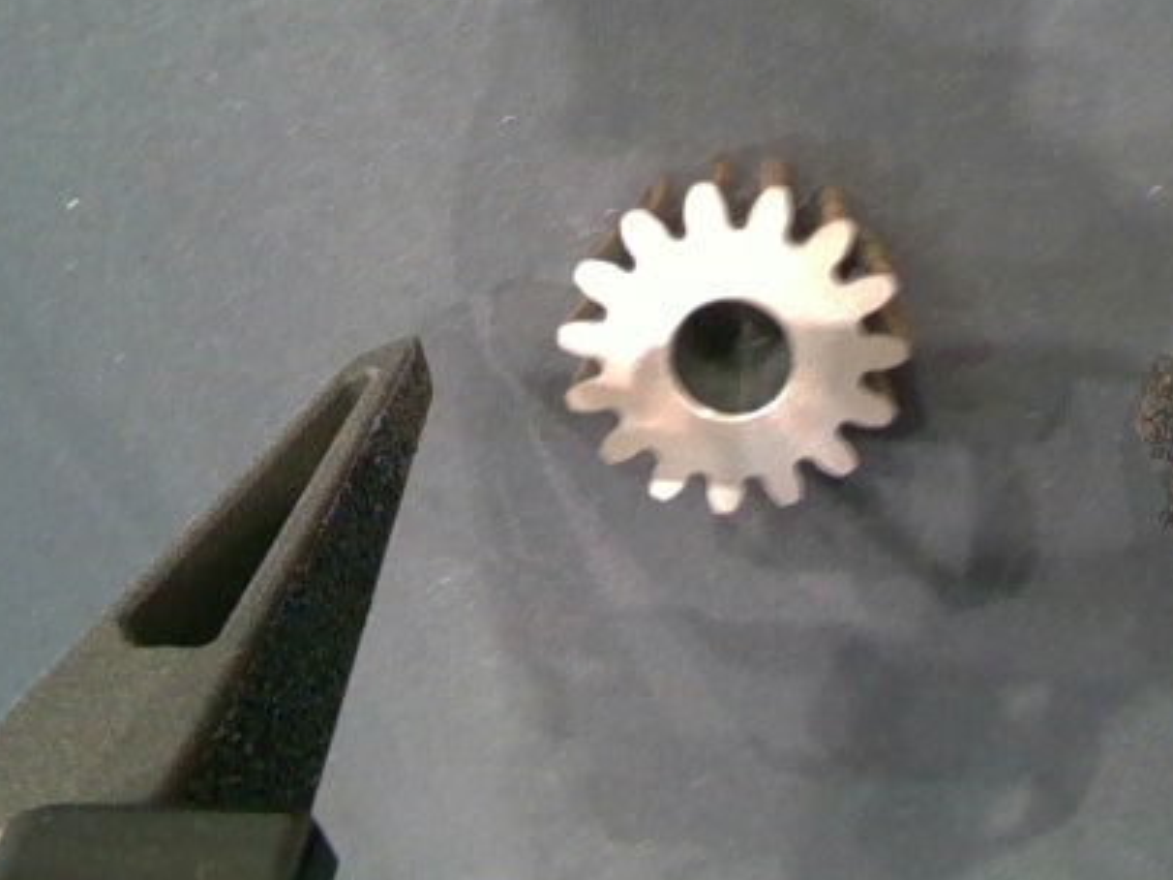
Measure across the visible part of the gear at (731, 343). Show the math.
True size ≈ 3.8 cm
Endpoints: (703, 184), (756, 478)
Apparent size = √((756 − 703)² + (478 − 184)²) = 299 px
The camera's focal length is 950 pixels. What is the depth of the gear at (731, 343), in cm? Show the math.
Distance from the camera = focal length × true size / apparent size = 950 × 3.8 / 299 = 12.1 cm
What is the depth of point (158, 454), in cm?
15.5
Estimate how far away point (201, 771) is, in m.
0.07
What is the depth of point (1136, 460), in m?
0.15
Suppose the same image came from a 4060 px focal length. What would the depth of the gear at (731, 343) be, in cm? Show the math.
Distance from the camera = focal length × true size / apparent size = 4060 × 3.8 / 299 = 51.6 cm
